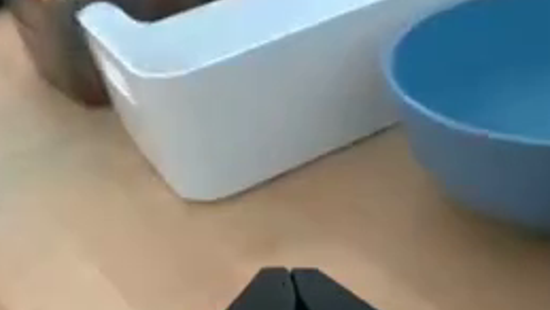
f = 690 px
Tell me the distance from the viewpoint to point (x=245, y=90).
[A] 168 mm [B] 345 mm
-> B
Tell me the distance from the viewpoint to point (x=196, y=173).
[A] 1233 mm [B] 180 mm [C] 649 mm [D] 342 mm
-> D
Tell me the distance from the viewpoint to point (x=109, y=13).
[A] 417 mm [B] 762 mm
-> A
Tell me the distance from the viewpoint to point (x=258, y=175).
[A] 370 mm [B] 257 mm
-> A
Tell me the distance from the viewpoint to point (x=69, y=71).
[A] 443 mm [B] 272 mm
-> A
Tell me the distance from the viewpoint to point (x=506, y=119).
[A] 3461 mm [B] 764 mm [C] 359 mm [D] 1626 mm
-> C
